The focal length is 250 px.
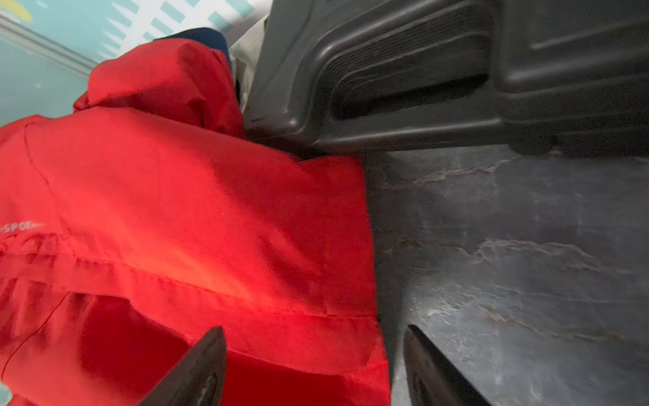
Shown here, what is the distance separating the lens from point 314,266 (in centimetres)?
12.7

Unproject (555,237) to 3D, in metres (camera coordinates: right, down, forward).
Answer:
(0.099, 0.014, 0.112)

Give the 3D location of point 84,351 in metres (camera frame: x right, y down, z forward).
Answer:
(-0.146, 0.084, 0.146)

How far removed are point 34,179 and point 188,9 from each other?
13.28 inches

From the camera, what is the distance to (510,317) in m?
0.116

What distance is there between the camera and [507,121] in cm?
9.9

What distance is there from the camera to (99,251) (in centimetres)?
15.2

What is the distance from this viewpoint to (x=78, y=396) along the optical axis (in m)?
0.140

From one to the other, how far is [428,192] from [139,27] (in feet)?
1.843

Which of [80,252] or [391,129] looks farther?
[80,252]

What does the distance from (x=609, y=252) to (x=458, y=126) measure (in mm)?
72

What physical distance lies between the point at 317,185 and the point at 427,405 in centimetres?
10.2

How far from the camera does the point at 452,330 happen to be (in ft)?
0.426

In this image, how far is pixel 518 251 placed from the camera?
0.119 meters

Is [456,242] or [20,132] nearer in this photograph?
[456,242]

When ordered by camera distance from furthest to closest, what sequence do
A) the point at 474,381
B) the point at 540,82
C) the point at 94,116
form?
the point at 94,116 > the point at 474,381 > the point at 540,82

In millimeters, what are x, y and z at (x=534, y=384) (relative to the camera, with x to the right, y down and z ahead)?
(86, 70, 107)

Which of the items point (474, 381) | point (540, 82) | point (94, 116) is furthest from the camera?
point (94, 116)

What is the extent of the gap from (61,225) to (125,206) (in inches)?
2.38

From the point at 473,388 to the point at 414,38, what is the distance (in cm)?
13.3

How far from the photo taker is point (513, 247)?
0.121m

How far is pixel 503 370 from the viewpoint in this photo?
0.114 meters

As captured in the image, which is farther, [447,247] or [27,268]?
[27,268]
